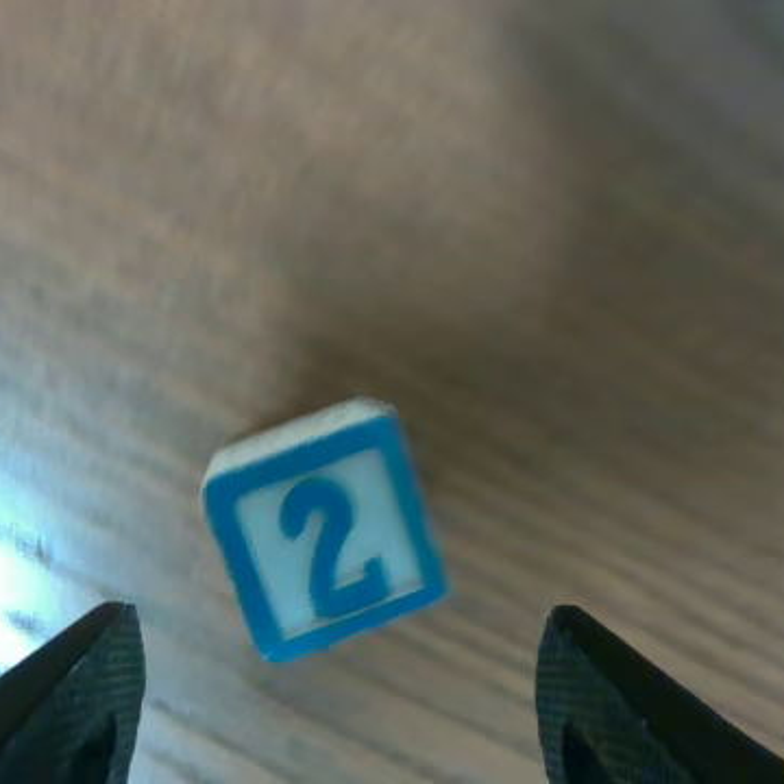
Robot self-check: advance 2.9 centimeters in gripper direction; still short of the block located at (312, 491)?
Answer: No
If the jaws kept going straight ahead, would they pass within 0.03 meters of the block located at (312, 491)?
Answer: Yes
